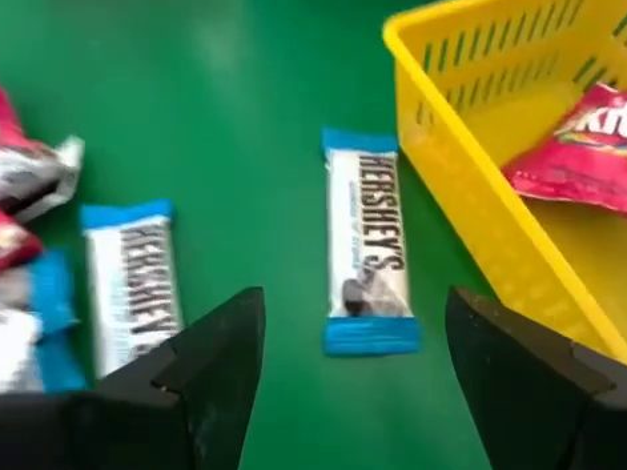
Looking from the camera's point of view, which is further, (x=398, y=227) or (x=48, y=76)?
(x=48, y=76)

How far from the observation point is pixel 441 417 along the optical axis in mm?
146

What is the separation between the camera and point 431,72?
16.6cm

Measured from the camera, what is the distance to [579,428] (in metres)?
0.062

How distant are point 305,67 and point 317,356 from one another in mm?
139

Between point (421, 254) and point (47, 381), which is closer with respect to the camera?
point (47, 381)

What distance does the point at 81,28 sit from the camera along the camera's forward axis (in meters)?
0.227

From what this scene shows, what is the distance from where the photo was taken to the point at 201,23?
0.228 metres

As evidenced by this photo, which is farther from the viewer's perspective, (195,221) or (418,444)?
(195,221)

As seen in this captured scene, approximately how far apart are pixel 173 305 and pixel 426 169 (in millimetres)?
108

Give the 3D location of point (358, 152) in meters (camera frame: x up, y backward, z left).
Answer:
(0.035, -0.182, -0.019)

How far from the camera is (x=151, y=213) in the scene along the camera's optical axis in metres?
0.170

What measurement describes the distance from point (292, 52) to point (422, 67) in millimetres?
82

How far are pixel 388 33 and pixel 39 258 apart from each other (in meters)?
0.147

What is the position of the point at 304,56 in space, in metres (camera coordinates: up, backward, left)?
(0.089, -0.217, 0.005)

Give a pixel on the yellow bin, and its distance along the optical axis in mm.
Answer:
[494,169], 120 mm

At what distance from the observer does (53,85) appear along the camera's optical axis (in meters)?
0.210

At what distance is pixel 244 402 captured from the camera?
0.275 ft
